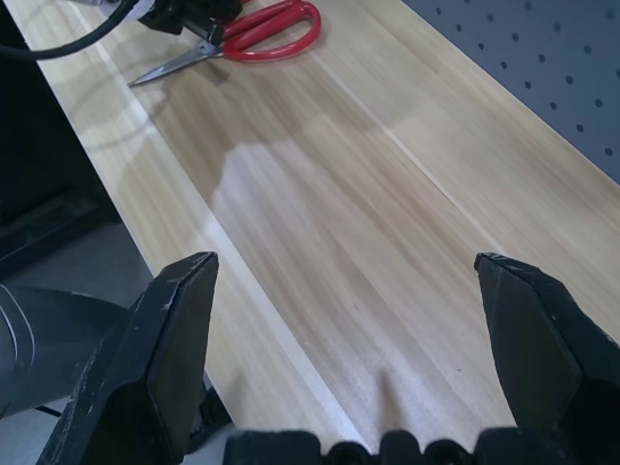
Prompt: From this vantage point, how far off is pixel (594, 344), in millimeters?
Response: 81 mm

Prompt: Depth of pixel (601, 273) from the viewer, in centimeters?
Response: 26.9 cm

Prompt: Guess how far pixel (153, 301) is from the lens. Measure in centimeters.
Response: 9.6 cm

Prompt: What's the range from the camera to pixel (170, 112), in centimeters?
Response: 34.8 cm

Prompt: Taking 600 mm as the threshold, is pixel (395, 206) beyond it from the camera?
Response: no

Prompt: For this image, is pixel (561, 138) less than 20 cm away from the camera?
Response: no

